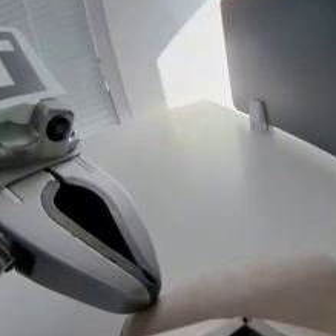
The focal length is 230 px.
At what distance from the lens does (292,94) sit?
29.5cm

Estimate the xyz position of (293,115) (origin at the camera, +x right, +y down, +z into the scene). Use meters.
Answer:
(0.180, -0.084, 0.307)

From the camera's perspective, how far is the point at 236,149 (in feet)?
1.230

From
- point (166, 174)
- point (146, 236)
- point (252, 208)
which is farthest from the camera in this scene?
point (166, 174)

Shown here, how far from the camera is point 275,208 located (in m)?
0.231

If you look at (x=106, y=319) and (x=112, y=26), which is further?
(x=112, y=26)

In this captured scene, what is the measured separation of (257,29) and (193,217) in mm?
298

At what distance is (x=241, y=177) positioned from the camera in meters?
0.303

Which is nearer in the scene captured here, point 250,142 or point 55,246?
point 55,246

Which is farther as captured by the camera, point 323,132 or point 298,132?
point 298,132

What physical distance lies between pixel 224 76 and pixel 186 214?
1.853 feet

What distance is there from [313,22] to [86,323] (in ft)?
1.280

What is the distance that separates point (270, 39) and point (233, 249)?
0.296m

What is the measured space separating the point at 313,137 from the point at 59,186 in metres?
0.299

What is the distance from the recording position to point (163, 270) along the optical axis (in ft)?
0.698

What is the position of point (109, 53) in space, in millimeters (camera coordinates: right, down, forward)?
(-167, -307, 632)

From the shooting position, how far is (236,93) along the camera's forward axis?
46.3 cm

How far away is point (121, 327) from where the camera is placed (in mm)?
172

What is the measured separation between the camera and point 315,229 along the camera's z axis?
0.187 metres

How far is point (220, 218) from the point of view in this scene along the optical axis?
24.7 centimetres

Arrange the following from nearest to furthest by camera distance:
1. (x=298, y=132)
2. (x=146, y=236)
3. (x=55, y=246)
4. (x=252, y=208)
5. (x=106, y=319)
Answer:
1. (x=55, y=246)
2. (x=146, y=236)
3. (x=106, y=319)
4. (x=252, y=208)
5. (x=298, y=132)

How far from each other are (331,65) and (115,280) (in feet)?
0.940

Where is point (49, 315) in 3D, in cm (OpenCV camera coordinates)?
(-13.0, 14.1, 21.1)
